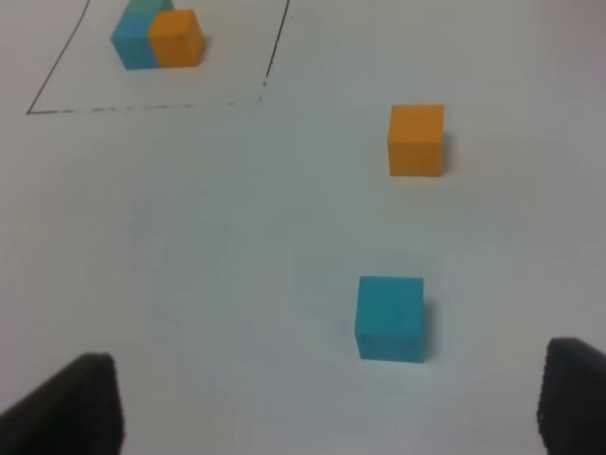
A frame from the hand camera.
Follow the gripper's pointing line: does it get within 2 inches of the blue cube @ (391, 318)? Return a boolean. False
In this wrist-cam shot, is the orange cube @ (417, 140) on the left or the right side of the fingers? Right
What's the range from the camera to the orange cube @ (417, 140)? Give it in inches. About 17.0 inches
